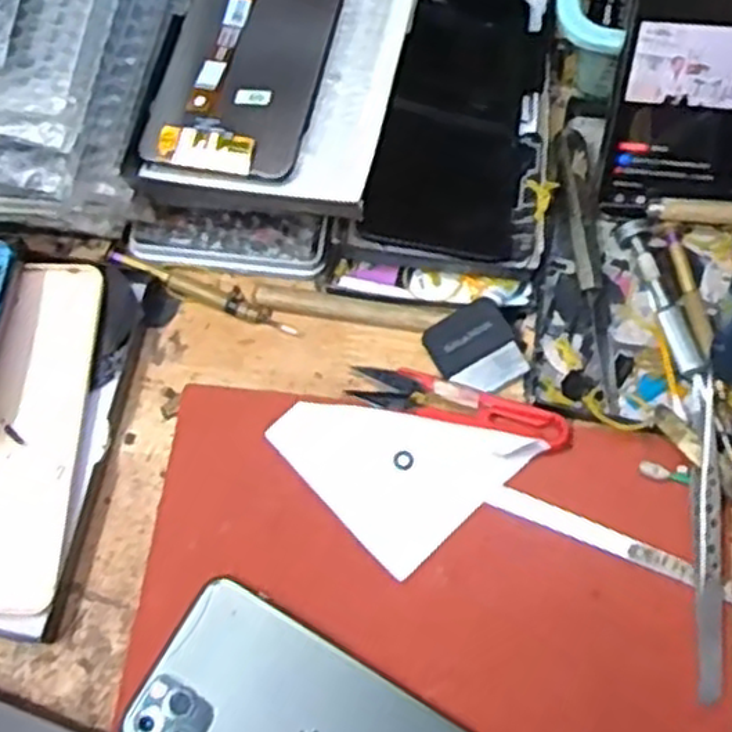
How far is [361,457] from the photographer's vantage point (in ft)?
1.334

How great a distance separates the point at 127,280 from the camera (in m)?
0.430

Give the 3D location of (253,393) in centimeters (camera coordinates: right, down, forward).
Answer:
(-5.2, 1.3, 41.7)

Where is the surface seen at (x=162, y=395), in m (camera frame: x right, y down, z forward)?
(-0.097, 0.014, 0.424)

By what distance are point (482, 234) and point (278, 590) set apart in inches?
7.55

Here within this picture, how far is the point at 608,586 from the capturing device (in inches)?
15.20

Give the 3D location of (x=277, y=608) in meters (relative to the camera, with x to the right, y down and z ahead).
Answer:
(-0.037, 0.101, 0.380)

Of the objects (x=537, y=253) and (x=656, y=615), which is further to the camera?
(x=537, y=253)

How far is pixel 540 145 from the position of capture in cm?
43.9

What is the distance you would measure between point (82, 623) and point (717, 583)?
0.878 ft

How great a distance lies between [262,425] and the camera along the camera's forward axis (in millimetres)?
411

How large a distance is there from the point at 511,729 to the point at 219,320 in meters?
0.223

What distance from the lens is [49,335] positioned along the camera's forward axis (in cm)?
42.1

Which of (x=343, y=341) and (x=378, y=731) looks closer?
(x=378, y=731)

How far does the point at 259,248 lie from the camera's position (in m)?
0.435

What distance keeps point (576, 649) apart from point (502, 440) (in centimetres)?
9.1

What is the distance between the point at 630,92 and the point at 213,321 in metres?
0.224

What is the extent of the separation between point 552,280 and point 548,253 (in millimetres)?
14

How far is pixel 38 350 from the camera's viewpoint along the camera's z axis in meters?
0.419

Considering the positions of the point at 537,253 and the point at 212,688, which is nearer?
the point at 212,688

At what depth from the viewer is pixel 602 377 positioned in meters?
0.418
